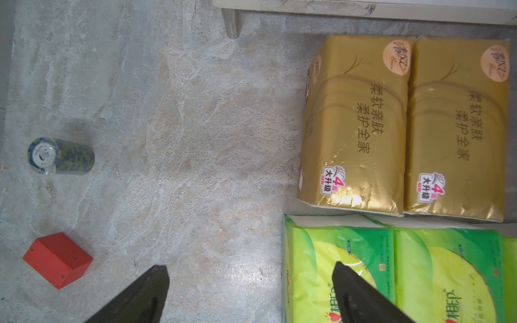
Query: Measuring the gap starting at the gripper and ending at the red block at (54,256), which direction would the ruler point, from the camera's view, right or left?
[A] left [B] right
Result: A
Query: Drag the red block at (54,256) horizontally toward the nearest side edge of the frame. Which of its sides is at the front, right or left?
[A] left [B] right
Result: A
